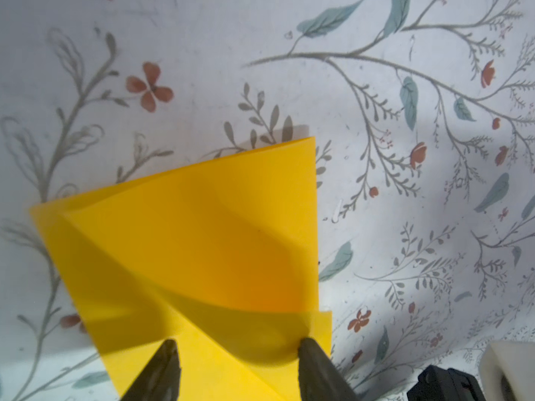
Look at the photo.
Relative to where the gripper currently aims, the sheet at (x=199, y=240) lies 1 centimetre to the left and 4 centimetres up.
